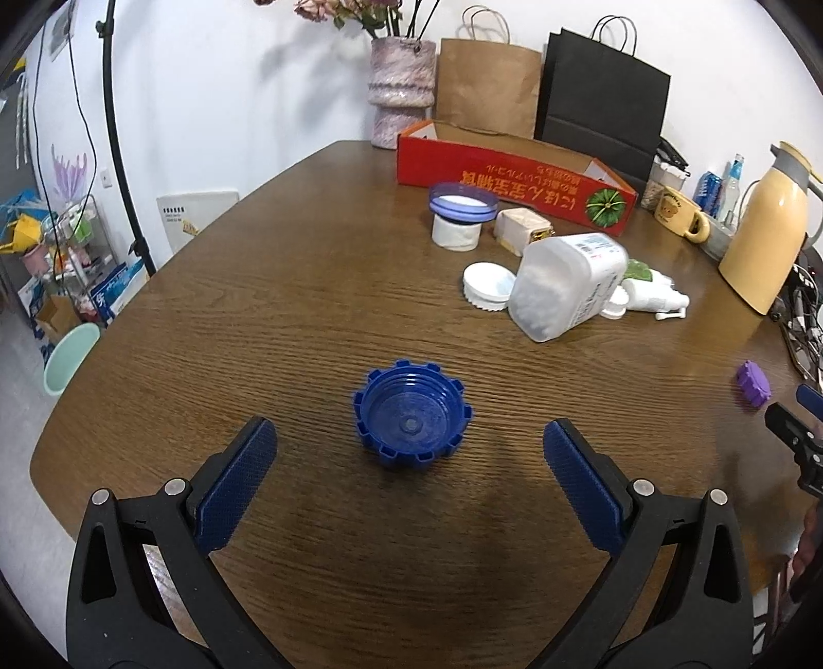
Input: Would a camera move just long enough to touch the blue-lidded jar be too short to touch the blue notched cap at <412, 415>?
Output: no
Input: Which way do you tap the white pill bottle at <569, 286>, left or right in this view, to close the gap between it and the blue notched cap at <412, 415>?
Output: left
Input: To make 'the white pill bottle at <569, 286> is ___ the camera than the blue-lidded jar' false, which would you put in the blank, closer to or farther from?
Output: farther from
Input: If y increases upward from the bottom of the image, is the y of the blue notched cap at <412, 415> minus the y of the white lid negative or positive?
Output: negative
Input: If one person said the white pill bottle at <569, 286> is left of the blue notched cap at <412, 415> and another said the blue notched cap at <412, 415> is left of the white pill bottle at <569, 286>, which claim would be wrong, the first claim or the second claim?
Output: the first claim
